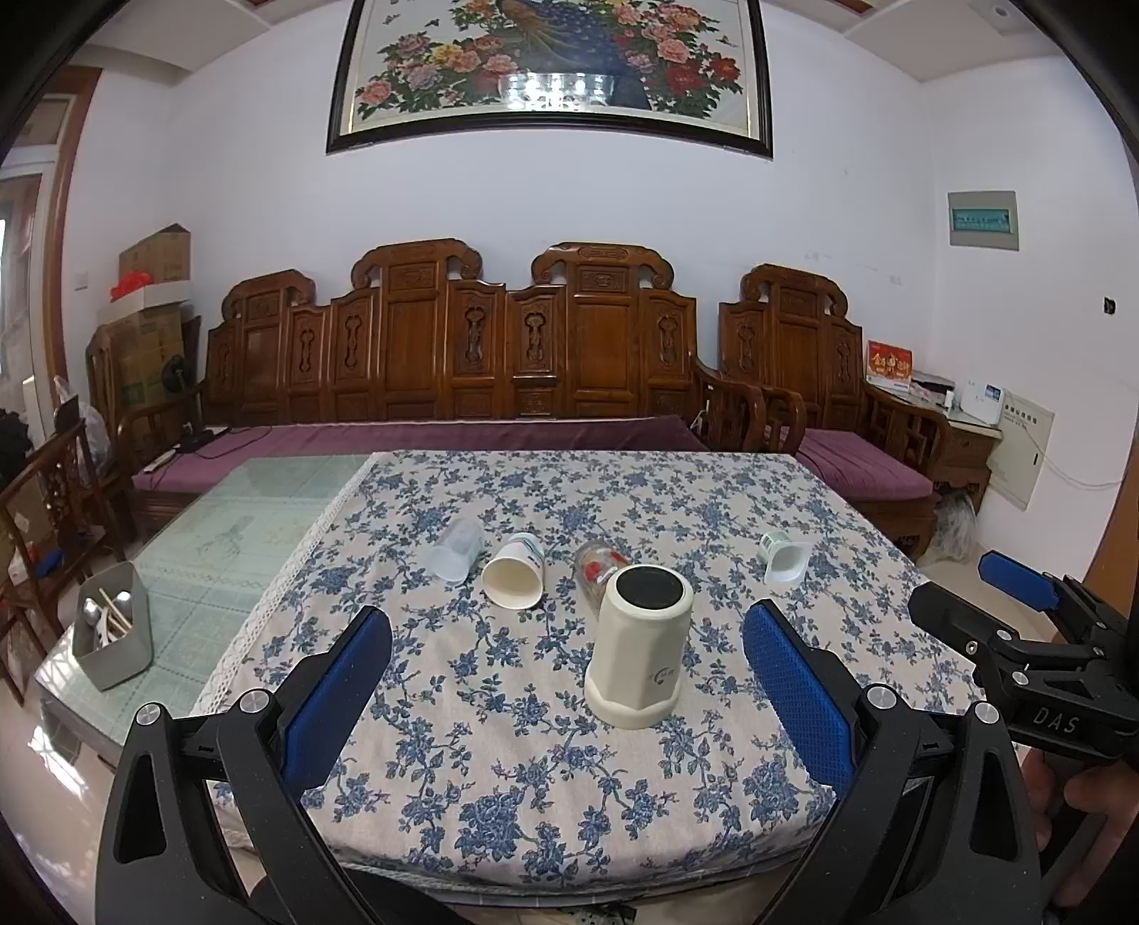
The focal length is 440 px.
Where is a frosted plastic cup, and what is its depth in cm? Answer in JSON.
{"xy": [456, 550], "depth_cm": 52.1}
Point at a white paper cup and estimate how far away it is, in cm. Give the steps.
Pixel: (515, 571)
Opposite edges: (481, 571), (544, 571)
Apparent size = 544 − 481 = 63 px
Real size ≈ 7.2 cm
Distance = focal length × real size ÷ apparent size = 440 × 7.2 ÷ 63 = 50.3 cm
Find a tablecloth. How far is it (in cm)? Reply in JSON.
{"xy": [499, 748], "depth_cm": 32.3}
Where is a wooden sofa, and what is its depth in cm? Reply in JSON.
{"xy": [456, 356], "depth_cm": 150.2}
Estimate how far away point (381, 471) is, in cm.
83.0
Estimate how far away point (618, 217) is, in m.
1.404
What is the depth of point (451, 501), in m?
0.731
